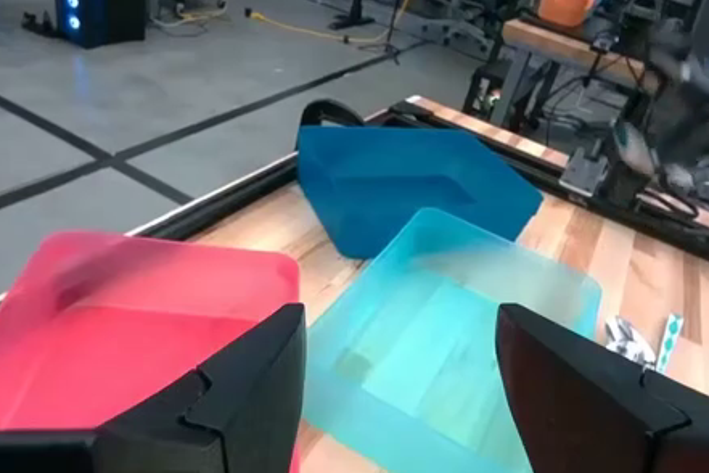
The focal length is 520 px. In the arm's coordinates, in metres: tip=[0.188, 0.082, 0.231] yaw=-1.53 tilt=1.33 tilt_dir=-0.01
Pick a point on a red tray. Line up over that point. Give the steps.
Red tray: pixel (126, 306)
Spot straight below the gripper: below the image
Error right in the image ~ -0.147 m
Error up in the image ~ 0.235 m
Image right, in the arm's axes = (cos(yaw), sin(yaw)) = (cos(-1.53), sin(-1.53)) = (0.041, -0.999)
Image up, in the arm's axes = (-sin(yaw), cos(yaw)) = (0.999, 0.041)
Move = error right * image right + error up * image up = -0.147 * (0.041, -0.999) + 0.235 * (0.999, 0.041) = (0.229, 0.156) m
Target = tip + move = (0.188, 0.082) + (0.229, 0.156) = (0.417, 0.238) m
Distance to move = sqrt(0.229**2 + 0.156**2) = 0.277 m
Already lined up (within 0.02 m)? 0.277 >= 0.02, so no
